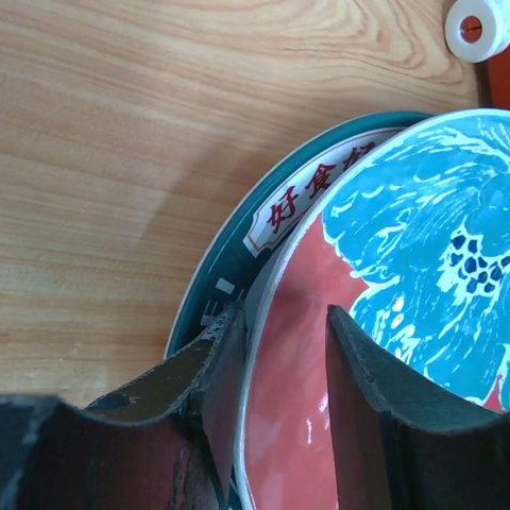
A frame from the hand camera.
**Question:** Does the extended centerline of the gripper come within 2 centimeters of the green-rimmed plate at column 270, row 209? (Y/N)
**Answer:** N

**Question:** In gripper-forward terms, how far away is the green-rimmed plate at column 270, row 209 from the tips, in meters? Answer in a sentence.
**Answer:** Counting only the direction the gripper points, the green-rimmed plate at column 270, row 209 is ahead of the jaw tips by 0.016 meters.

